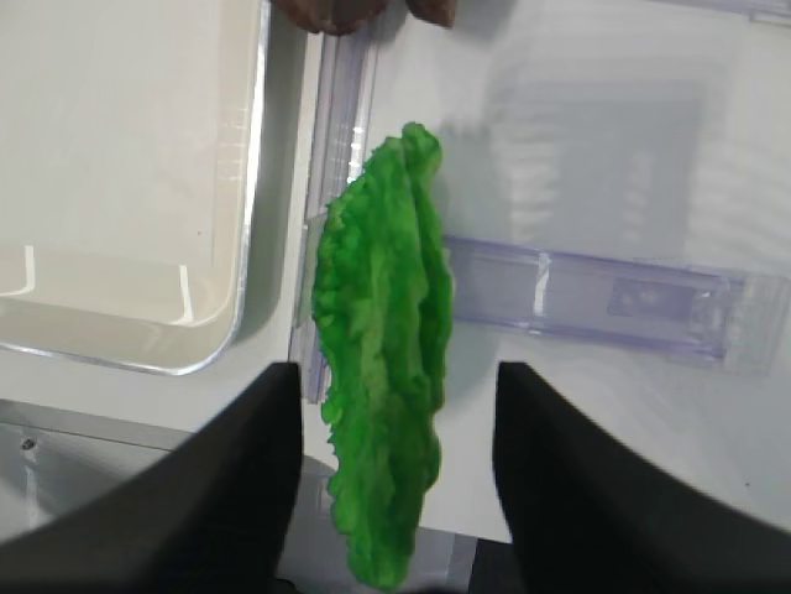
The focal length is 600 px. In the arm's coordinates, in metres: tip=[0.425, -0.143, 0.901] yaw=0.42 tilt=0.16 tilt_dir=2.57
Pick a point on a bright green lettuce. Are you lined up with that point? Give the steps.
Bright green lettuce: pixel (376, 360)
Going straight down, the gripper lands at: (408, 340)
Error right in the image: about -0.009 m
Error up in the image: about -0.006 m
Image right, in the arm's axes = (cos(yaw), sin(yaw)) = (cos(0.42), sin(0.42)) = (0.913, 0.408)
Image up, in the arm's axes = (-sin(yaw), cos(yaw)) = (-0.408, 0.913)
Move = error right * image right + error up * image up = -0.009 * (0.913, 0.408) + (-0.006) * (-0.408, 0.913) = (-0.006, -0.009) m
New position = tip + move = (0.425, -0.143) + (-0.006, -0.009) = (0.419, -0.152) m
Distance to move = sqrt((-0.006)^2 + (-0.009)^2) = 0.011 m
Lined up (within 0.02 m)? 0.011 < 0.02, so yes
